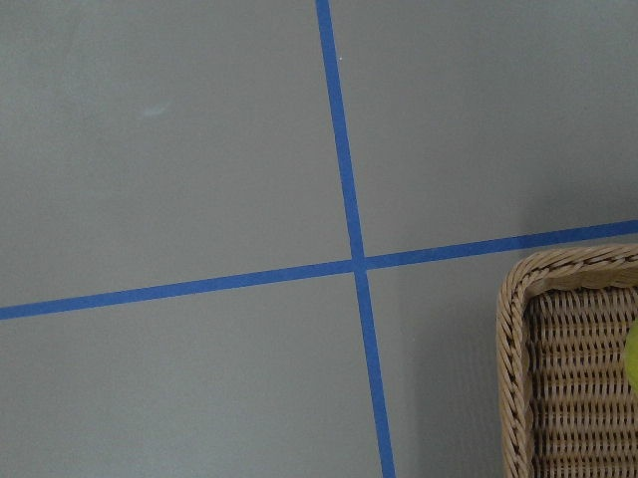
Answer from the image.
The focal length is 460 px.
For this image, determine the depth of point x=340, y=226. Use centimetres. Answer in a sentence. The scene depth at point x=340, y=226 is 36.5 centimeters.
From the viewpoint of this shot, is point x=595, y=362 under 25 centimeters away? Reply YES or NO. NO
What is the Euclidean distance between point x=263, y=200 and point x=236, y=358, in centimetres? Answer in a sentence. Point x=236, y=358 lies at a distance from point x=263, y=200 of about 12.9 centimeters.
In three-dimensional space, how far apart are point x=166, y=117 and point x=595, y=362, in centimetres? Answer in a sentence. The vector from point x=166, y=117 to point x=595, y=362 has a length of 37.7 centimeters.
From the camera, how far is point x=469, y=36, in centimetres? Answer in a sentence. Along the camera's viewing axis, point x=469, y=36 is 35.3 centimeters out.
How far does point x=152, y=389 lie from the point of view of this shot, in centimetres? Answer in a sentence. The estimated depth of point x=152, y=389 from the camera is 38.0 centimeters.
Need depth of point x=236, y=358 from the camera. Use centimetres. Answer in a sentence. Point x=236, y=358 sits 37.5 centimeters from the camera.
